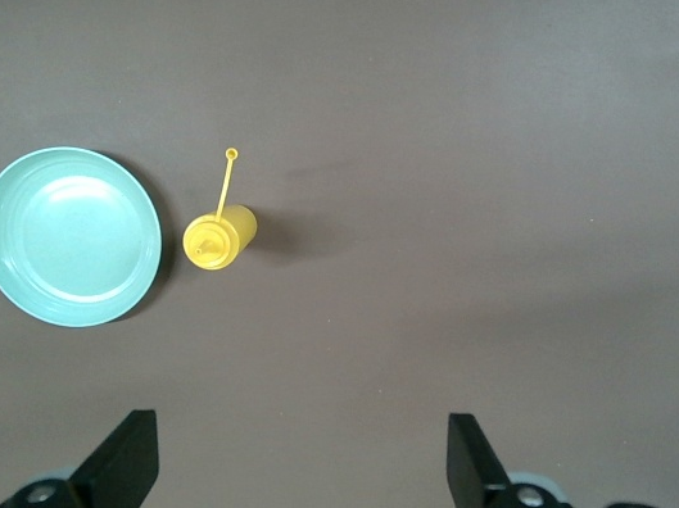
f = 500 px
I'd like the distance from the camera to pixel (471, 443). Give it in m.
0.127 meters
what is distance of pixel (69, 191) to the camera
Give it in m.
0.547 meters
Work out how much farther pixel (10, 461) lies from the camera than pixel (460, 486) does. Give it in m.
0.477 meters
